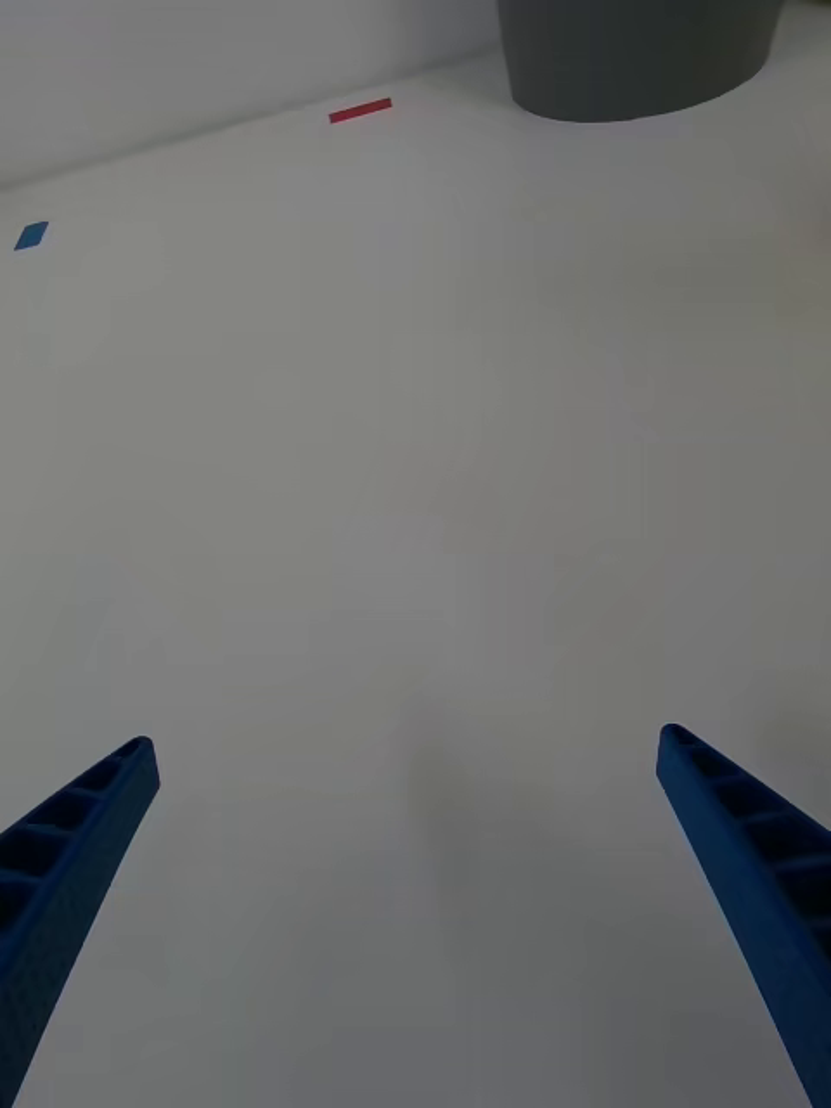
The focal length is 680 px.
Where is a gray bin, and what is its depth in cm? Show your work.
Location: (639, 52)
Edge pixels: (506, 61), (764, 61)
Apparent span = 764 − 506 = 258 px
Real span ≈ 14.8 cm
Depth = focal length × real span ÷ apparent span = 680 × 14.8 ÷ 258 = 39.0 cm
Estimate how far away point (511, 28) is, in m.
0.393
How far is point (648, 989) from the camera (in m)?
0.143
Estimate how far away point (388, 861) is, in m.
0.170
